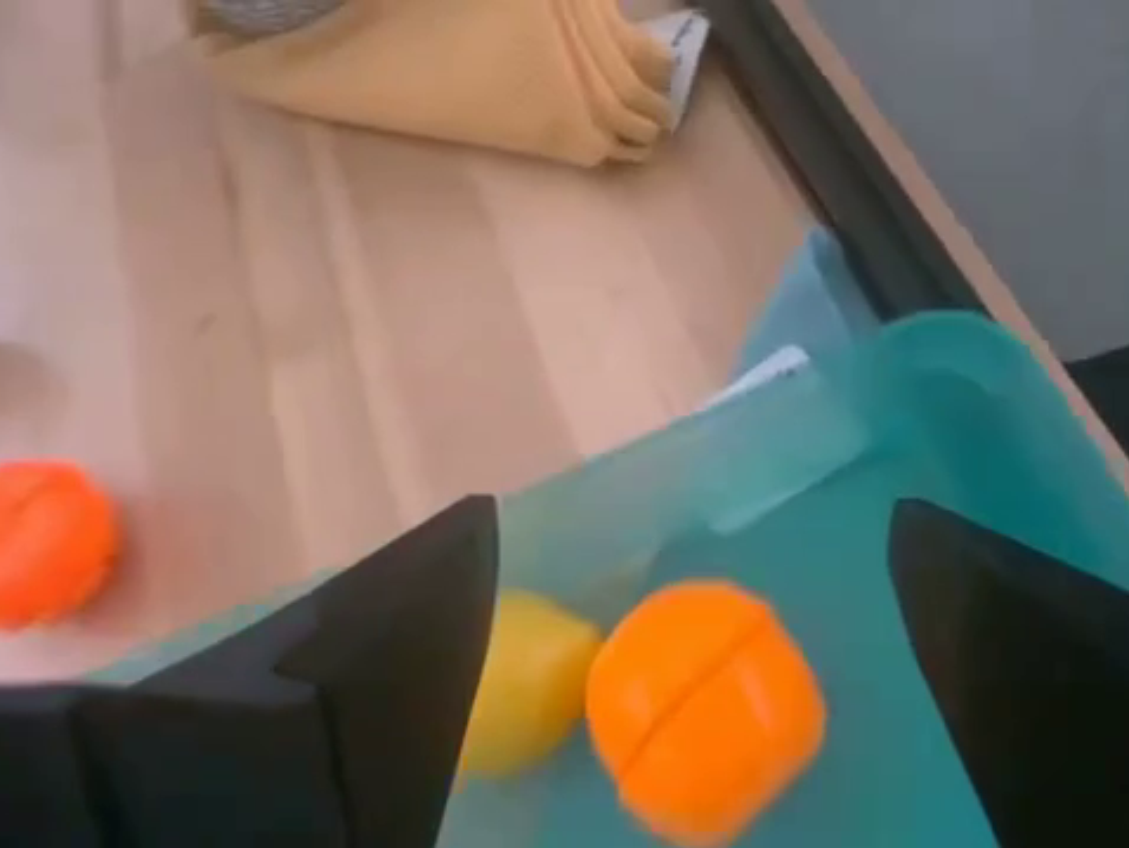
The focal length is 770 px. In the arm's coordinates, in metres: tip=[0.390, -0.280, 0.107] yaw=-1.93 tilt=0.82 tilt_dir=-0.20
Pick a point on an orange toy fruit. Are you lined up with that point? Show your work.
Orange toy fruit: at (705, 700)
Spot straight below the gripper: (710, 631)
Error right in the image ≈ -0.002 m
Error up in the image ≈ -0.015 m
Image right, in the arm's axes = (cos(yaw), sin(yaw)) = (cos(-1.93), sin(-1.93)) = (-0.352, -0.936)
Image up, in the arm's axes = (-sin(yaw), cos(yaw)) = (0.936, -0.352)
Move = error right × image right + error up × image up = -0.002 × (-0.352, -0.936) + (-0.015) × (0.936, -0.352) = (-0.013, 0.007) m
Goal = tip + move = (0.390, -0.280) + (-0.013, 0.007) = (0.377, -0.273) m
Length of the move = √((-0.013)² + 0.007²) = 0.015 m
Lined up (within 0.02 m)? 0.015 < 0.02, so yes
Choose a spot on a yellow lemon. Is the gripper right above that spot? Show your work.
Yellow lemon: at (544, 638)
Spot straight below the gripper: (710, 631)
Error right in the image ≈ -0.040 m
Error up in the image ≈ 0.001 m
Image right, in the arm's axes = (cos(yaw), sin(yaw)) = (cos(-1.93), sin(-1.93)) = (-0.352, -0.936)
Image up, in the arm's axes = (-sin(yaw), cos(yaw)) = (0.936, -0.352)
Move = error right × image right + error up × image up = -0.040 × (-0.352, -0.936) + 0.001 × (0.936, -0.352) = (0.015, 0.037) m
Goal = tip + move = (0.390, -0.280) + (0.015, 0.037) = (0.405, -0.243) m
Length of the move = √(0.015² + 0.037²) = 0.040 m
Lined up (within 0.02 m)? 0.040 ≥ 0.02, so no
